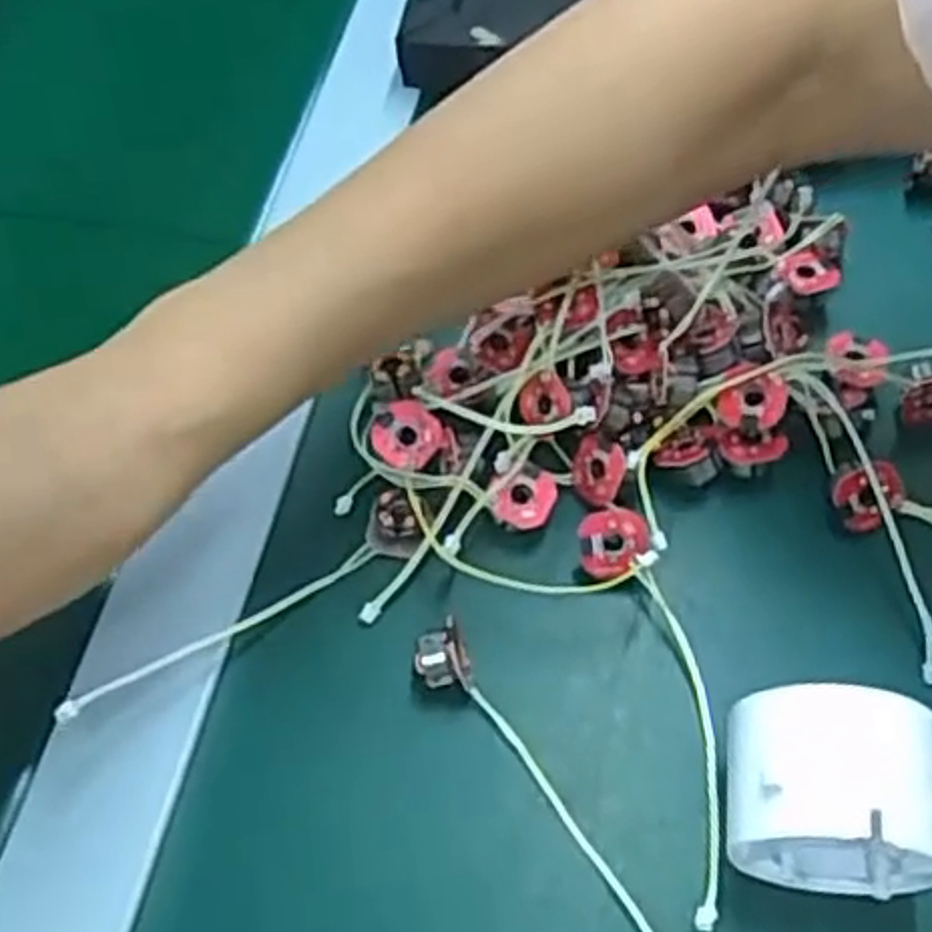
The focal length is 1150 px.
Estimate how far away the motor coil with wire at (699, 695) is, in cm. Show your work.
Endpoints: (591, 513), (715, 924)
True size ≈ 11.5 cm
Apparent size = √((715 - 591)² + (924 - 513)²) = 429 px
Distance from the camera = focal length × true size / apparent size = 1150 × 11.5 / 429 = 30.8 cm
